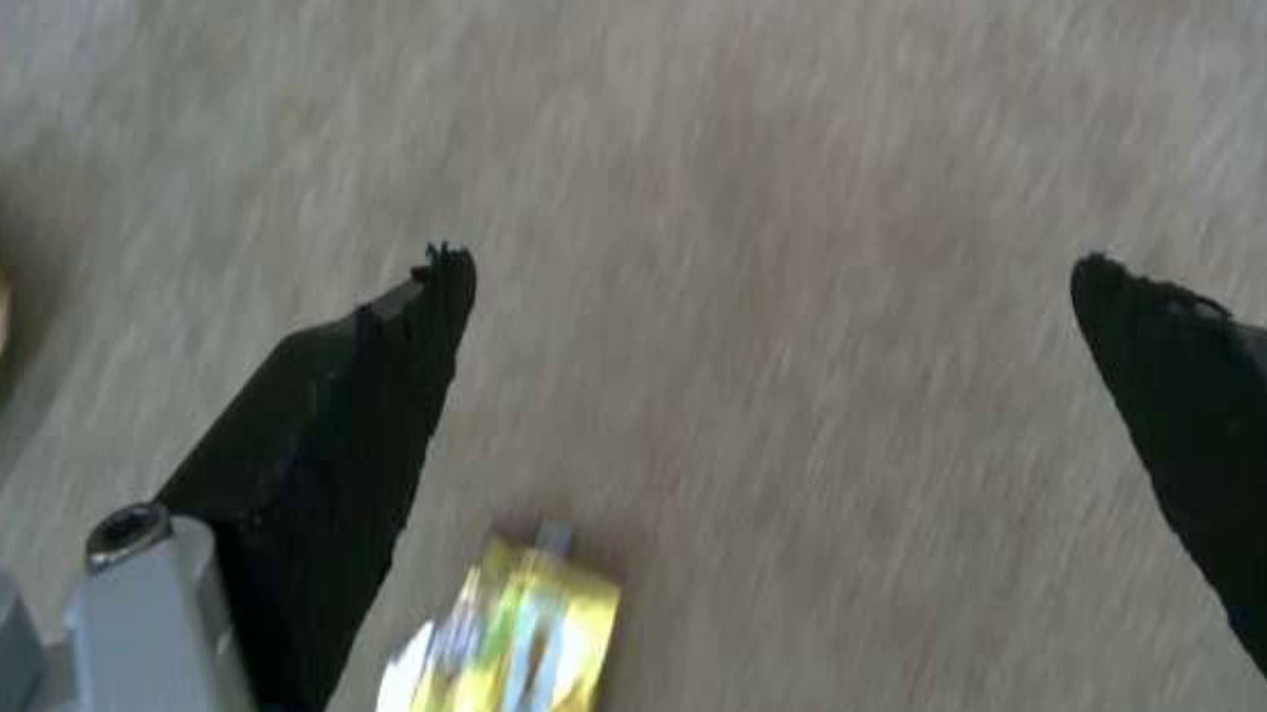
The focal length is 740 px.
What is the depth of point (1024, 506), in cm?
26.5
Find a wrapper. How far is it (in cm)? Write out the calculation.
Position in the image: (497, 673)
Endpoints: (391, 658), (594, 709)
Span in the image = √((594 - 391)² + (709 - 658)²) = 209 px
Real span ≈ 7.0 cm
Distance = focal length · real span / span in the image = 740 · 7.0 / 209 = 24.8 cm
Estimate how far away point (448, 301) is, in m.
0.12
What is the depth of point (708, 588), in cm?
26.5
